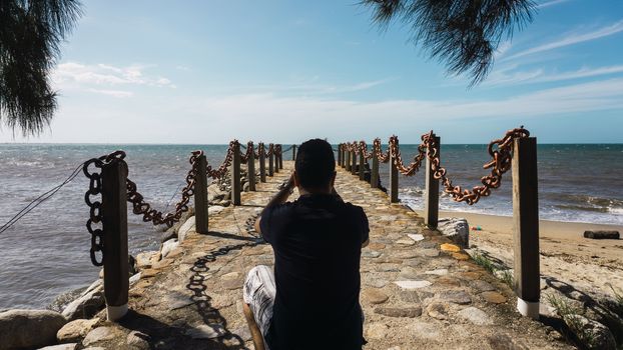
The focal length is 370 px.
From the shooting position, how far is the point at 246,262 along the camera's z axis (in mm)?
4598

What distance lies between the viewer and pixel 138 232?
36.9 ft

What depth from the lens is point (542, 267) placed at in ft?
31.0

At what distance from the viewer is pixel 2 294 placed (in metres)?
6.38

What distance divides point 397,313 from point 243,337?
1313mm

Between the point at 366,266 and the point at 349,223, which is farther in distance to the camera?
the point at 366,266

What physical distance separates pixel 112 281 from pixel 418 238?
4.14 m

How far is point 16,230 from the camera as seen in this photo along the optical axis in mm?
10688

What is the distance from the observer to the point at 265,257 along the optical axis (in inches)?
188

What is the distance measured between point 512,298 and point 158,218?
3.94 meters

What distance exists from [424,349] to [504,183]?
2695 centimetres

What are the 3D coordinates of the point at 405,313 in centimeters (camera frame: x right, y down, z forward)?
(81, 120, 319)

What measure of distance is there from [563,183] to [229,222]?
28.2 m

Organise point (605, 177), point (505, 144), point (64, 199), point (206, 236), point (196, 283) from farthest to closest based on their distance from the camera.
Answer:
point (605, 177), point (64, 199), point (206, 236), point (196, 283), point (505, 144)

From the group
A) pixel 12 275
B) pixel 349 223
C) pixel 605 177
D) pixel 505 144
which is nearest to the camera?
pixel 349 223

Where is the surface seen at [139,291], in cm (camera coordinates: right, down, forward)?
(-172, 117, 369)

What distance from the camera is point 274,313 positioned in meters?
1.86

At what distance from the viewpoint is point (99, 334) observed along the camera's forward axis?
9.45 feet

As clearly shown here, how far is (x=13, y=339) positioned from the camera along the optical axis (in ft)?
11.2

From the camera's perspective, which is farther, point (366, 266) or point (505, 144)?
point (366, 266)

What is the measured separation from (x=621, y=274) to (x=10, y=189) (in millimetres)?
27350

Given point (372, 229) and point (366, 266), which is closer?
point (366, 266)

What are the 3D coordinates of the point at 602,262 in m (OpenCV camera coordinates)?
(7.99, 2.41, 10.13)
